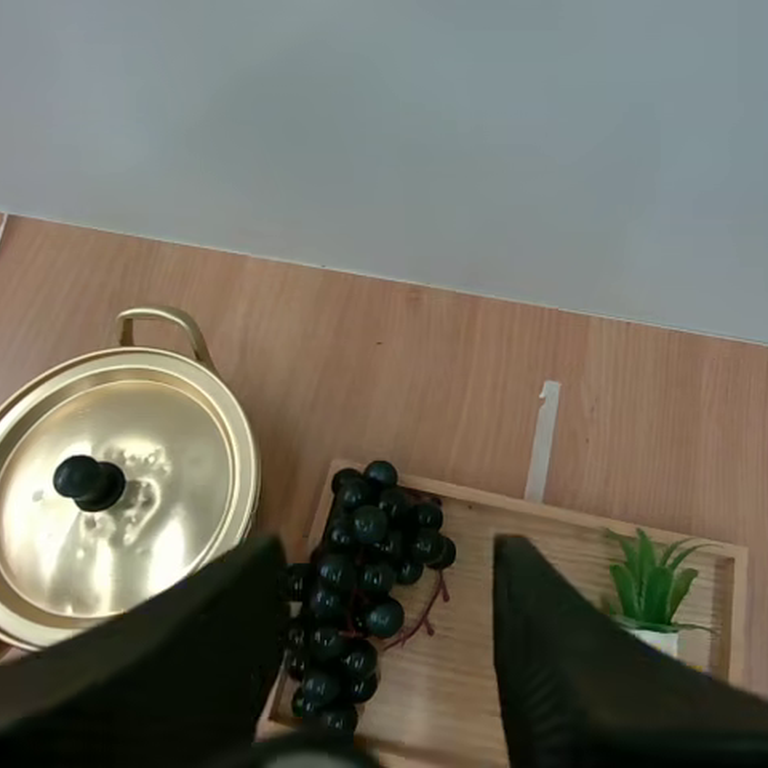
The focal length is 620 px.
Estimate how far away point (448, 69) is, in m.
0.29
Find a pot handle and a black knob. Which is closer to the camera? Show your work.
Pot handle: pixel (173, 316), depth ≈ 36.4 cm
Black knob: pixel (88, 480), depth ≈ 31.8 cm
Depths: 31.8 < 36.4
Answer: black knob
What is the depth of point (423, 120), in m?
0.32
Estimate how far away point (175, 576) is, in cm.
33.0
